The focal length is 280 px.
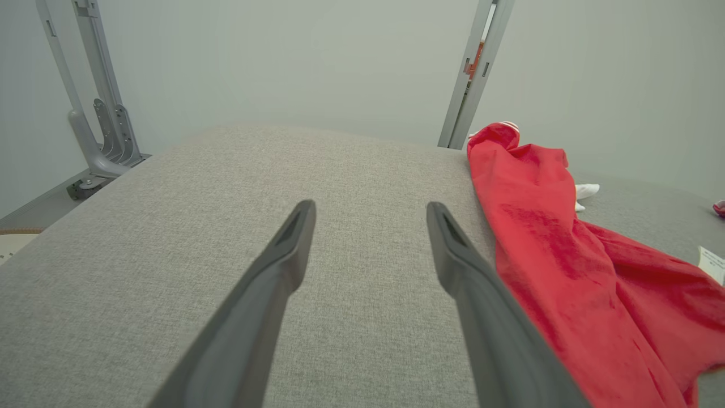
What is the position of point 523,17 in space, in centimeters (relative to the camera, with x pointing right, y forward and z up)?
(38.4, 63.9, 42.1)

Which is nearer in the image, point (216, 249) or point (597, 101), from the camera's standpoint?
point (216, 249)

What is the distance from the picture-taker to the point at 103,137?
86.1cm

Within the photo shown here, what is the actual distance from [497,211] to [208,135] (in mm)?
433

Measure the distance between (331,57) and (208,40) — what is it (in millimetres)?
328

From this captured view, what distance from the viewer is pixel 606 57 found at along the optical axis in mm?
666

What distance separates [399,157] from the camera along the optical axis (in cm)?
42.6

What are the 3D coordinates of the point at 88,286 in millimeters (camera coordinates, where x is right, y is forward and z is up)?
(-207, 198, -69)

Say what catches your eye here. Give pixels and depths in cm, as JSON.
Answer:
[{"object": "garment", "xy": [566, 260], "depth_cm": 23.9}]

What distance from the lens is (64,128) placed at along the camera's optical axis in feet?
2.274

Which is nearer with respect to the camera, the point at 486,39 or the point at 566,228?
the point at 566,228

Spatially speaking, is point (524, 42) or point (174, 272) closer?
point (174, 272)

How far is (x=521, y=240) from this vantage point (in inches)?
9.94

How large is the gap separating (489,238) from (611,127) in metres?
0.777

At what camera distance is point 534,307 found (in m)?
0.207

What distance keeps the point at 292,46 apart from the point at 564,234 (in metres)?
0.722

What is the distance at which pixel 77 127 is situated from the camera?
0.714 m

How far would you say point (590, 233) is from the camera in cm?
26.3
